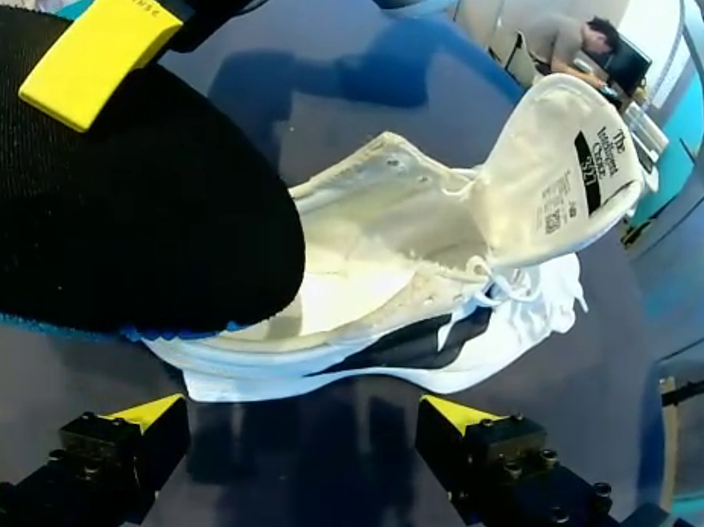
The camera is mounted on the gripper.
[request] Please identify which of the spot at (247, 366) and the spot at (230, 20) is nearest the camera.
[reply] spot at (247, 366)
[request] Estimate depth: the spot at (310, 471). Measure in inches. Leave out the unit.
[reply] 6.2
[request] What's the depth to the spot at (497, 134) in inches? Leave out the unit.
[reply] 13.8
[request] Along the viewing direction, how far away is the spot at (50, 404) in inches? Leave out the unit.
[reply] 5.3
[request] What is the depth value of the spot at (183, 492) in inches? Leave out the unit.
[reply] 5.3
[request] Q: distance between the spot at (247, 366) and the spot at (225, 438) in inches? Leave out the unit.
[reply] 3.0
[request] Can you tell if the spot at (225, 438) is more than 8 in away from the camera? Answer yes or no.
[reply] no
[request] So how far is the spot at (310, 471) from the spot at (230, 20) in inches? Leave out the unit.
[reply] 27.2
